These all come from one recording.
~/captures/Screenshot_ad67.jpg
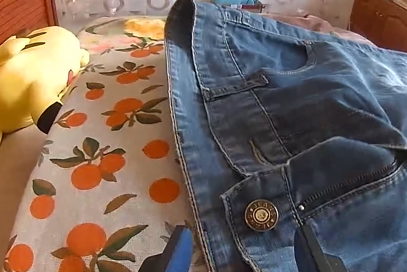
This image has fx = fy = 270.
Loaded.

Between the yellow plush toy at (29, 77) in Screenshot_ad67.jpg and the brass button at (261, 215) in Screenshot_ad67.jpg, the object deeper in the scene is the yellow plush toy.
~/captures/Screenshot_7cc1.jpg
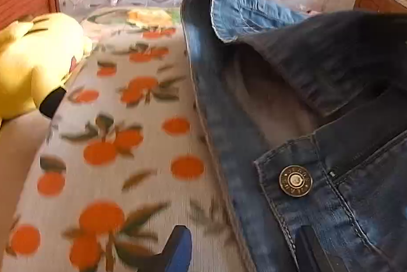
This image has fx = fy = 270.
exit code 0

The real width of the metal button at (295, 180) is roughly 2.0cm.
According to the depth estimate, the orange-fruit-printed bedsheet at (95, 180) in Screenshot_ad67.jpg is 16.8cm from the camera.
